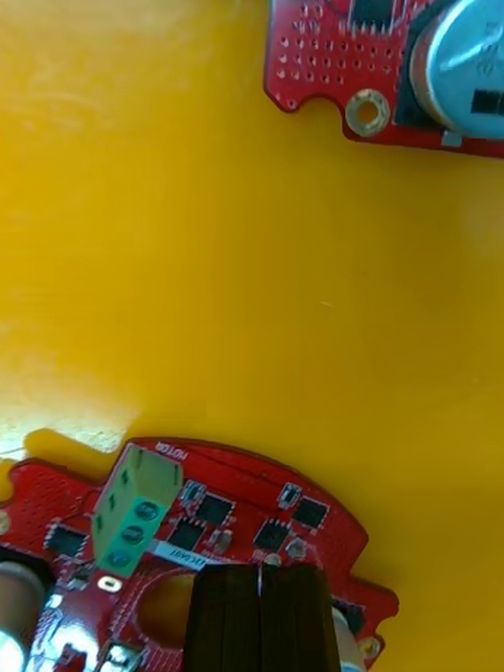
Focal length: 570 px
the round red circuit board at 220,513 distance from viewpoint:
4.4 in
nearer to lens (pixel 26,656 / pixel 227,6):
Pixel 227,6
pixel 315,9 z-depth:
2.9 in
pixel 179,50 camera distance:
3.2 in
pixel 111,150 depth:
3.4 in
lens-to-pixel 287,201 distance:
3.6 in
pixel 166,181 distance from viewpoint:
3.5 in
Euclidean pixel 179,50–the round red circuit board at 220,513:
3.2 in
